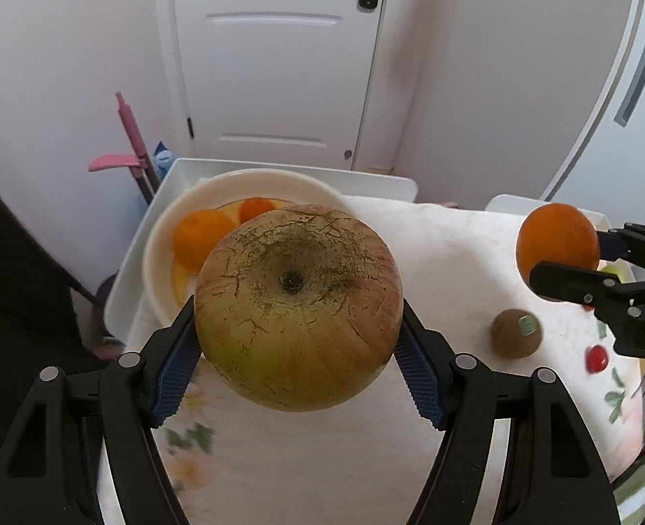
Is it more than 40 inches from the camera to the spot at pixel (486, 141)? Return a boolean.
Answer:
False
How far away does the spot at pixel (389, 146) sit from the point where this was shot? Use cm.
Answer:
Roughly 125.3 centimeters.
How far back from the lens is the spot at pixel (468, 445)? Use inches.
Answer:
Roughly 2.0 inches.
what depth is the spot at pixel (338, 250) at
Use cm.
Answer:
Roughly 8.7 centimeters.
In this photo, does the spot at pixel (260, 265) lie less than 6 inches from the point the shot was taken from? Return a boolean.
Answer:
True
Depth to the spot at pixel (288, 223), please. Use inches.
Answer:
Roughly 3.7 inches.
